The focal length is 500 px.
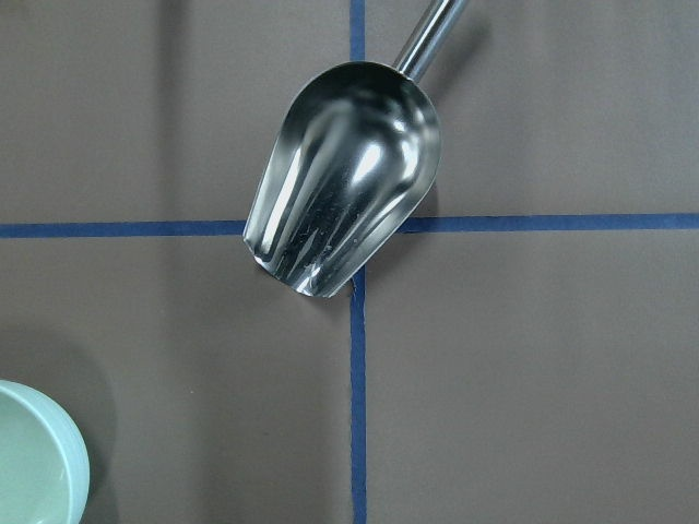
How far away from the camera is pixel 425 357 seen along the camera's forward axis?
334mm

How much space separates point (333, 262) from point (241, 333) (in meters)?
0.08

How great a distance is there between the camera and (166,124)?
1.153 feet

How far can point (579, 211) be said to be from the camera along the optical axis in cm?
33.0

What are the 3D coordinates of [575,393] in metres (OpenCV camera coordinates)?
(0.145, 0.086, 0.327)

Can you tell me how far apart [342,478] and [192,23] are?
12.94 inches

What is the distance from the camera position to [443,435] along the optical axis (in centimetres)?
33.1

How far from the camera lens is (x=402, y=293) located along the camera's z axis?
33.6 cm

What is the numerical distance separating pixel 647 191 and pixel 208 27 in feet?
1.04

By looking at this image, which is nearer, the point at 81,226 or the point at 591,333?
the point at 591,333

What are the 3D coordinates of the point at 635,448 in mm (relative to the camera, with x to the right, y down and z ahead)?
(182, 121, 323)

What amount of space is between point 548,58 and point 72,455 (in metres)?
0.39

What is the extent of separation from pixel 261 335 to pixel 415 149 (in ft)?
0.52

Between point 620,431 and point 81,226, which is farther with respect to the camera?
point 81,226

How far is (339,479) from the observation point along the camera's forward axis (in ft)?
1.10

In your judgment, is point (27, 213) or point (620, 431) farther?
point (27, 213)

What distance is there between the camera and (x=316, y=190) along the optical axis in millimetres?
320

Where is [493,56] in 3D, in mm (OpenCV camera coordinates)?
(95, -136, 337)

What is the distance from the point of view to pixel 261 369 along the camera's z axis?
1.120 ft

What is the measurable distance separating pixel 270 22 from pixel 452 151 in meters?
0.15

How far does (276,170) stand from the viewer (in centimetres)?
31.5
